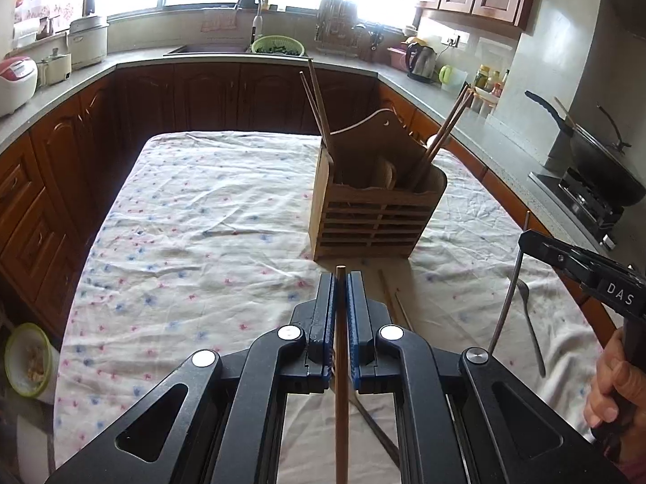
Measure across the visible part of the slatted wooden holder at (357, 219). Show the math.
True size ≈ 18.8 cm
Opposite edges: (374, 112), (379, 257)
Apparent size = √((379 - 374)² + (257 - 112)²) = 145 px
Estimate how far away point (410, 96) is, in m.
1.07
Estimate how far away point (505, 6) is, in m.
0.77
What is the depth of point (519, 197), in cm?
58.7
